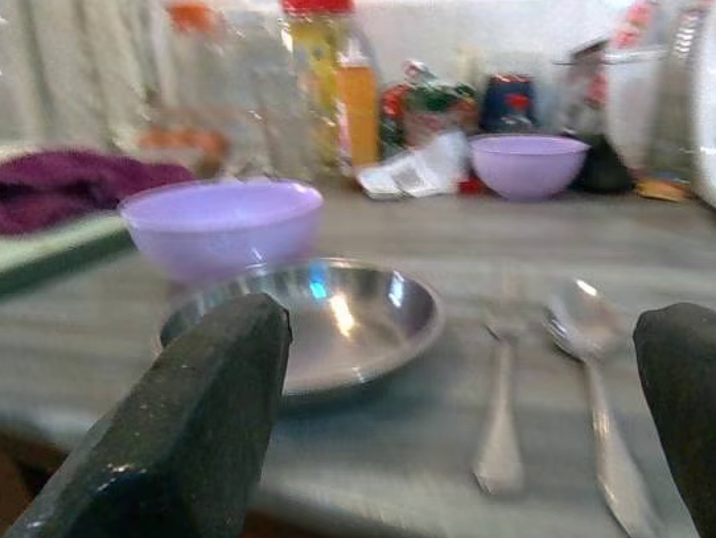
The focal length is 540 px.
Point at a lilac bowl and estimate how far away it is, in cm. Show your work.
Pixel: (510, 161)
Endpoints: (474, 168), (580, 168)
Apparent size = 580 - 474 = 106 px
True size ~ 12.5 cm
Distance from the camera = focal length * true size / apparent size = 540 * 12.5 / 106 = 63.7 cm
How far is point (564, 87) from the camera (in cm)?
73.3
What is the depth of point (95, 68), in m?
0.987
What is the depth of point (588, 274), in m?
0.426
